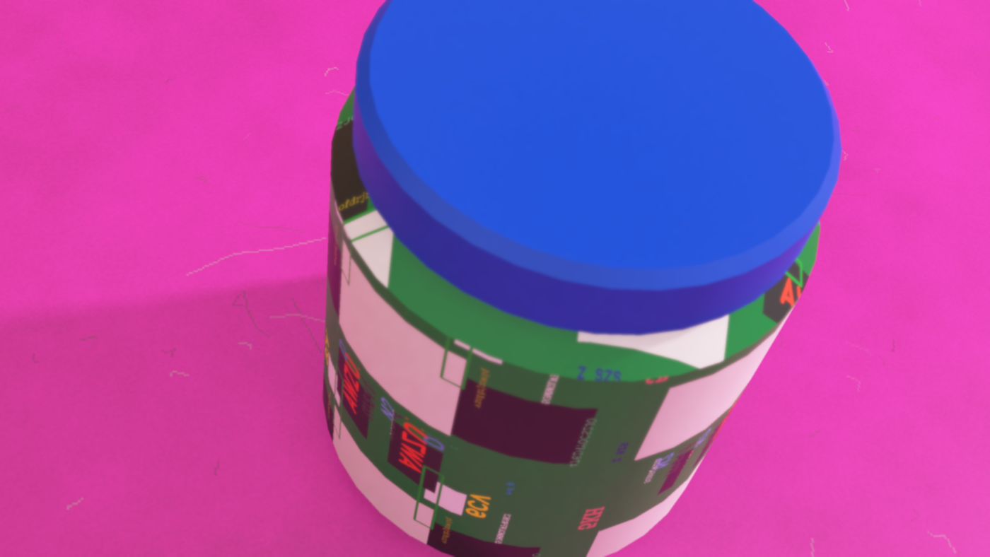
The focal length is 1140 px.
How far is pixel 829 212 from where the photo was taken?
0.975 ft

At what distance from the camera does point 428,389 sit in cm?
17.9

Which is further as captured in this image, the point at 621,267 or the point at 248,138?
the point at 248,138

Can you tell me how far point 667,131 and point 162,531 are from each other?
0.413 ft

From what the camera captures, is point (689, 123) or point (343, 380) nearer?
point (689, 123)

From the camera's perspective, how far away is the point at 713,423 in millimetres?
195

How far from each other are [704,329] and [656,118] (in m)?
0.03

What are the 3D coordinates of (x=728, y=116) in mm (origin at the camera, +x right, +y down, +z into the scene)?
(35, -25, 172)

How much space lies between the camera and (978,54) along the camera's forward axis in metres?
0.35

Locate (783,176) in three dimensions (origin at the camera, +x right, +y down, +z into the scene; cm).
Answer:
(4.2, -1.5, 16.6)

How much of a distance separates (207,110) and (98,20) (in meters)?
0.04

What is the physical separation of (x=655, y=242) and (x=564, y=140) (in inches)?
0.84

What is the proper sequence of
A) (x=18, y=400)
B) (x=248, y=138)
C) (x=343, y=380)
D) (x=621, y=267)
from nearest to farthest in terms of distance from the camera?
1. (x=621, y=267)
2. (x=343, y=380)
3. (x=18, y=400)
4. (x=248, y=138)

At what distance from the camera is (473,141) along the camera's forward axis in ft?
0.53

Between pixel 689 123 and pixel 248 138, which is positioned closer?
pixel 689 123

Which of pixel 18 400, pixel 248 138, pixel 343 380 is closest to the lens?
pixel 343 380

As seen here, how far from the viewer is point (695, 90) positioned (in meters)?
0.17

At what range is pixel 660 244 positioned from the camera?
0.15 metres

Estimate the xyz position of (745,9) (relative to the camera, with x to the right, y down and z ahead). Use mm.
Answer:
(42, -45, 189)

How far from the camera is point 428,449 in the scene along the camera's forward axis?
7.58 inches

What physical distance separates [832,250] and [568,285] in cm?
15.7

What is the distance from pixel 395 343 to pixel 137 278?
102 mm

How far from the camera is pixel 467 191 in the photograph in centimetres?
15.6
